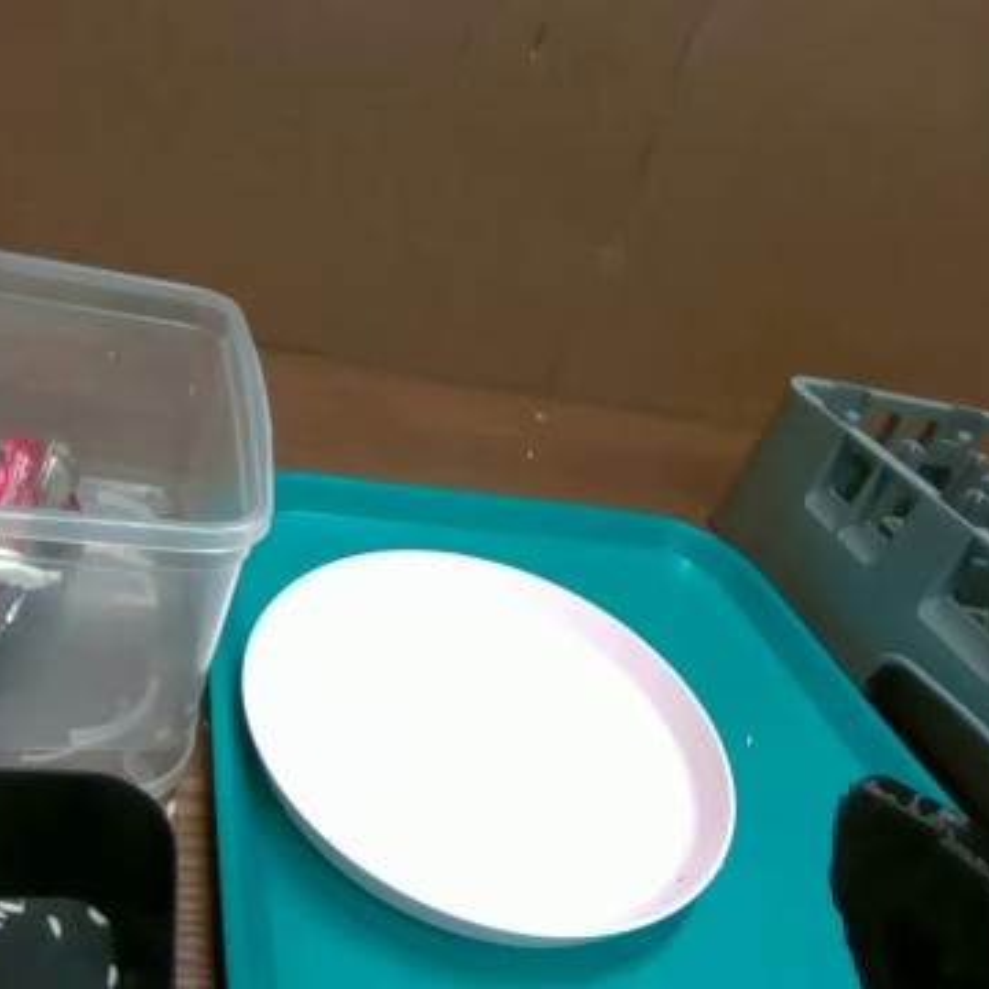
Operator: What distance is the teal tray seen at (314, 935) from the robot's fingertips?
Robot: It measures 19.0 cm.
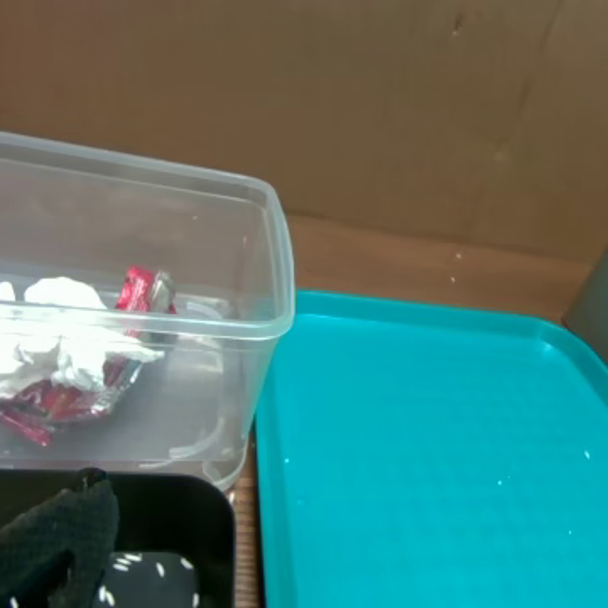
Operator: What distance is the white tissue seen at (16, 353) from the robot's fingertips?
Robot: It measures 19.2 cm.
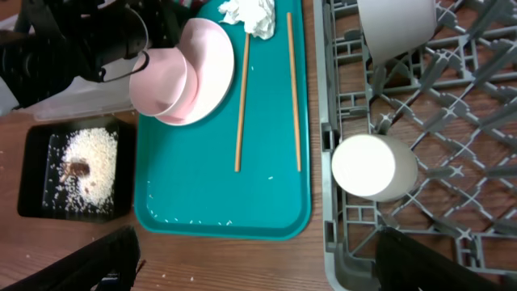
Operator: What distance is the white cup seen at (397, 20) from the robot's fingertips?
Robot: It measures 19.4 cm.
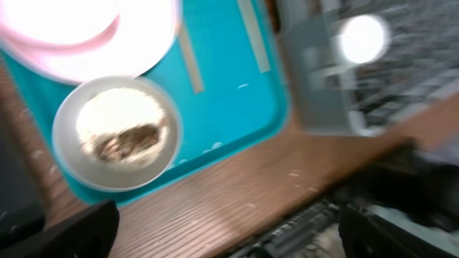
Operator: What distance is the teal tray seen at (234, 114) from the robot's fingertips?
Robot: It measures 24.6 cm.
